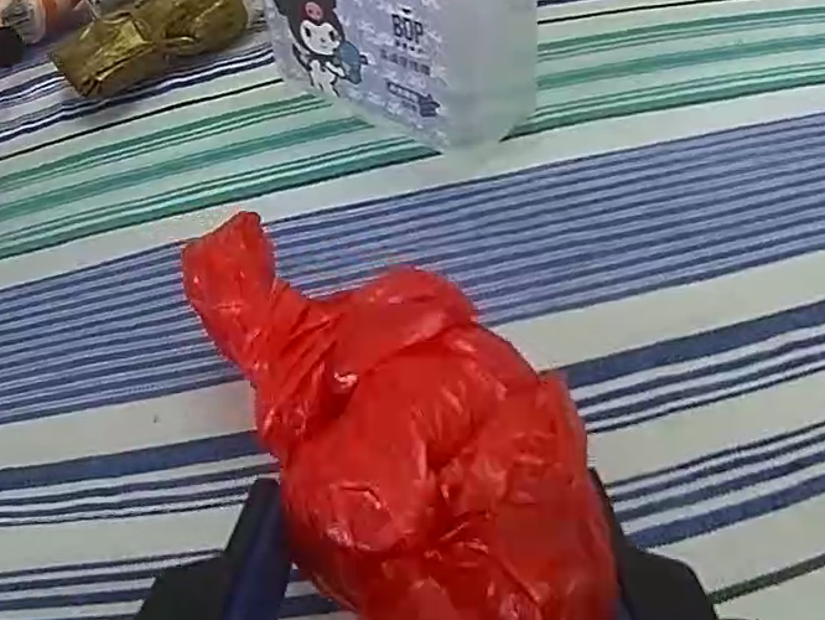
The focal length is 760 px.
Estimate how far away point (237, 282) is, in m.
0.14
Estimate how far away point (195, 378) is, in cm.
18.1
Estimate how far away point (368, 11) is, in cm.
19.7
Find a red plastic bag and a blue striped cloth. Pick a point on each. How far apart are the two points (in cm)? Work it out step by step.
Red plastic bag: pixel (435, 481), depth ≈ 9.6 cm
Blue striped cloth: pixel (773, 223), depth ≈ 18.6 cm
Gap in the image plane ≈ 10.3 cm
Depth gap = 18.6 − 9.6 = 9.0 cm
Straight-line distance = √(gap in the image plane² + depth gap²) = √(10.3² + 9.0²) = 13.7 cm
